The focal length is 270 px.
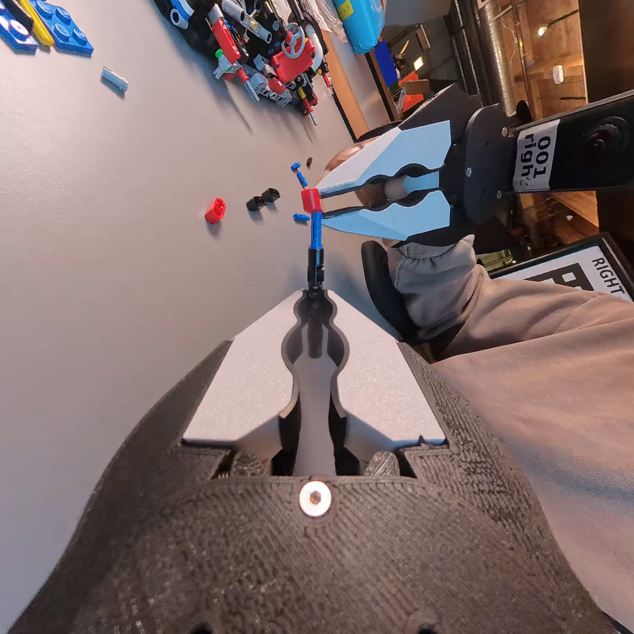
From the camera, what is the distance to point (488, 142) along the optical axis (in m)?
0.181

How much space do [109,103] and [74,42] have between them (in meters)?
0.024

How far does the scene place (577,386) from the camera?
0.255 m

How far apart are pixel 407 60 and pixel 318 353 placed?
5759 millimetres

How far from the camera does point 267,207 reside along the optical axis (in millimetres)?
215

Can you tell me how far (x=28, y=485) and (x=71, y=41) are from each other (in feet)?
0.575

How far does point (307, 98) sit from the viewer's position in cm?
33.1

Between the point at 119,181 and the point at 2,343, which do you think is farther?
the point at 119,181

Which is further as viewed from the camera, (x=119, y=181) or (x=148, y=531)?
(x=119, y=181)

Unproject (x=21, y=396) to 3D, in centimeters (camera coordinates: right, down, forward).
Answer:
(-8.4, 2.2, 7.5)

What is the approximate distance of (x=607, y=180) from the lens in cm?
14.4

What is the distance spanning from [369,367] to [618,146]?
17.9 cm

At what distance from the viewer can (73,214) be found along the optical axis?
0.327 ft

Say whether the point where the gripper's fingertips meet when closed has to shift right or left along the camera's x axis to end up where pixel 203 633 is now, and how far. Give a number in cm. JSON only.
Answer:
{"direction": "left", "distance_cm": 1.6}

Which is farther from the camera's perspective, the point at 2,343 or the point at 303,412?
the point at 303,412

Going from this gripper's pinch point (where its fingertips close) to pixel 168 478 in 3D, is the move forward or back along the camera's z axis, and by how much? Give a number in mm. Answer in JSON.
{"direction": "back", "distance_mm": 96}

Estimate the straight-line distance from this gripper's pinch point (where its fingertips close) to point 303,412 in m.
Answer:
0.080

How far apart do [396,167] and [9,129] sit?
0.167m

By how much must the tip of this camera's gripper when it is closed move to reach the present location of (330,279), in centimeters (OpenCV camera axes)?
(1.3, -2.4, 11.9)

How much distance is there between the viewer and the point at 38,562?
0.225 feet

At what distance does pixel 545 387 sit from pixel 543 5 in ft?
21.965

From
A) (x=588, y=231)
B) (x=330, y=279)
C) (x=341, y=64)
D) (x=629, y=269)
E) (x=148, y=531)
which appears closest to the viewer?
(x=148, y=531)

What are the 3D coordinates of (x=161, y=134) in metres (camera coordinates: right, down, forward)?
(-0.086, -0.101, 0.147)

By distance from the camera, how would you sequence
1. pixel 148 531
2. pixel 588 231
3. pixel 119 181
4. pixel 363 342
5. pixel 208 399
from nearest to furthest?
pixel 148 531, pixel 208 399, pixel 363 342, pixel 119 181, pixel 588 231

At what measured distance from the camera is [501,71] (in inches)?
180.82

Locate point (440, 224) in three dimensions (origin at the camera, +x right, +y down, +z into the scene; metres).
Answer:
(0.086, -0.065, 0.186)

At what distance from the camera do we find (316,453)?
0.172m
